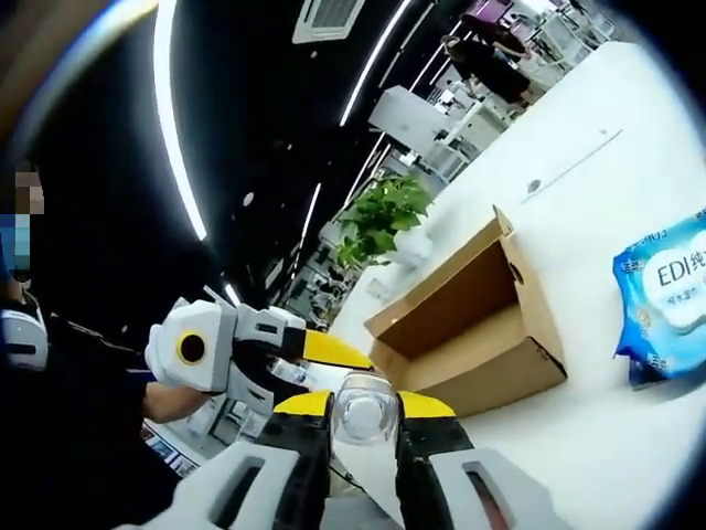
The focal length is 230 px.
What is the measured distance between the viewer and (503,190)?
18.81 inches

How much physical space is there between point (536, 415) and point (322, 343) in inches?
8.22

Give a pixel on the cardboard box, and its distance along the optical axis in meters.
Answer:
(469, 331), 0.332 meters

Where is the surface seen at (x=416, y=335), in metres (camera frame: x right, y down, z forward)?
(0.091, 0.088, 0.389)

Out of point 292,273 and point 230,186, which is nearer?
point 230,186

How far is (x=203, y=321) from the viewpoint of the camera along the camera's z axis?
150mm

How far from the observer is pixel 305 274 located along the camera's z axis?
5157 mm

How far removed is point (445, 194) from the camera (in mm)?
1006

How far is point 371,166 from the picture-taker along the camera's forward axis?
5023 mm

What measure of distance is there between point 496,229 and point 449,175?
10.069 ft

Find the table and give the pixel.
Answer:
[618, 188]

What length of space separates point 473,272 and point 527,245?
13.1cm

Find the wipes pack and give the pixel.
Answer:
(667, 298)

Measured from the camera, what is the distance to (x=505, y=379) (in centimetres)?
16.3

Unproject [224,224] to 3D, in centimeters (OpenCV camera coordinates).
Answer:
(-194.4, -82.5, 276.7)

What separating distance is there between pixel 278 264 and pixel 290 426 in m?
5.07

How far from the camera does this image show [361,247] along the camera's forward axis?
0.71 meters

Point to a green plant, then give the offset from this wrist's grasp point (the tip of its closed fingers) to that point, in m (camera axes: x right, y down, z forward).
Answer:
(381, 215), offset (0.040, -0.257, 0.544)

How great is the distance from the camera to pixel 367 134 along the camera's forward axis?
4.83 m

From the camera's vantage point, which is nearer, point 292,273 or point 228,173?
point 228,173

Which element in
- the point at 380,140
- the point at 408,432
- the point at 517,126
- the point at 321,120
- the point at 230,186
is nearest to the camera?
the point at 408,432
